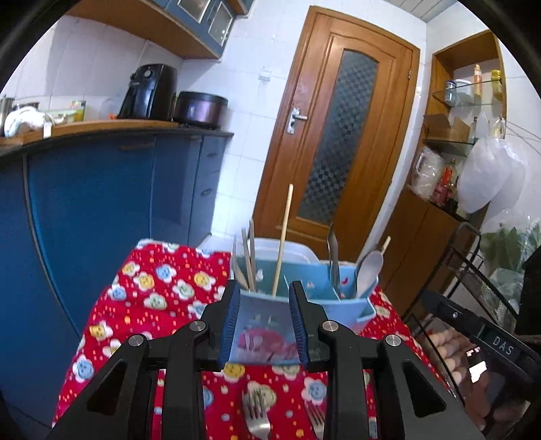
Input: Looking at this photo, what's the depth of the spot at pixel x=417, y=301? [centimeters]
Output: About 45.1 centimeters.
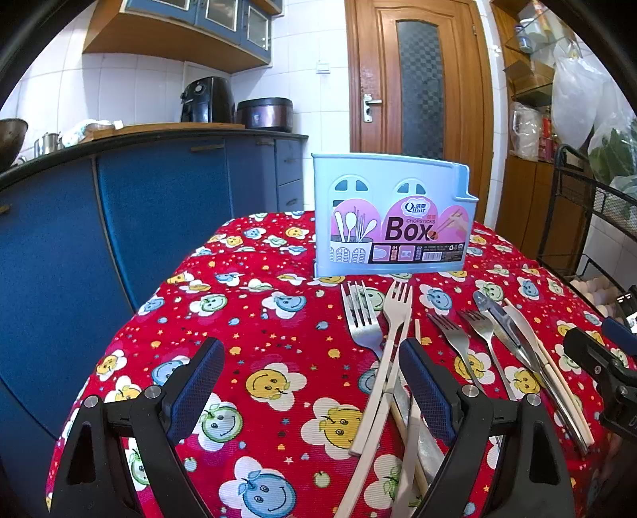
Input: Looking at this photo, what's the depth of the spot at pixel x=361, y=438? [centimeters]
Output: About 11.0 centimeters.
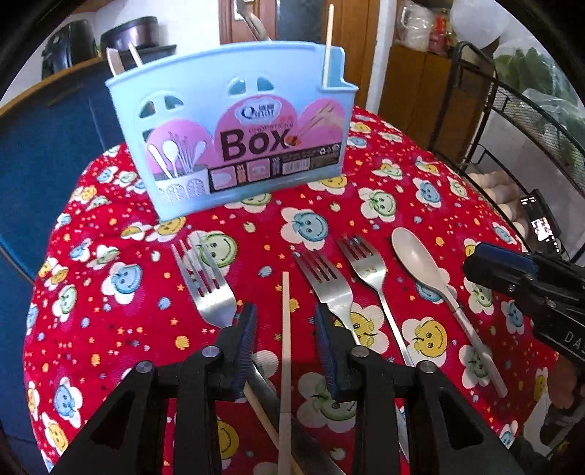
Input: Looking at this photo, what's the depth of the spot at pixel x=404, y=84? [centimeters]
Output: About 75.6 centimeters.
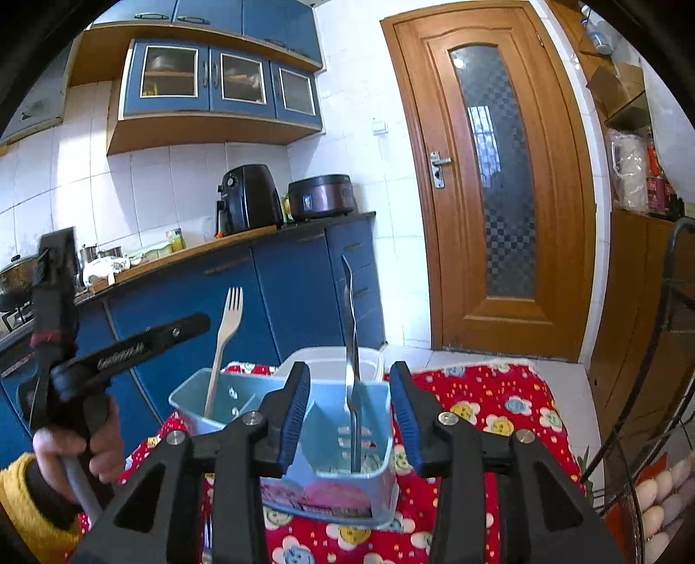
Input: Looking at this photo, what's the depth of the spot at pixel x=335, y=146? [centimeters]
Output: About 131.8 centimeters.
